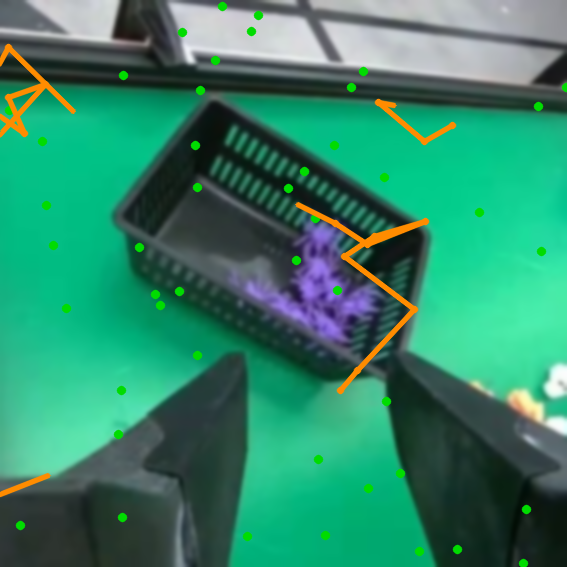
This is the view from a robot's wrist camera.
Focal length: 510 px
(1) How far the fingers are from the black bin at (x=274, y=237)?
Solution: 8.6 inches
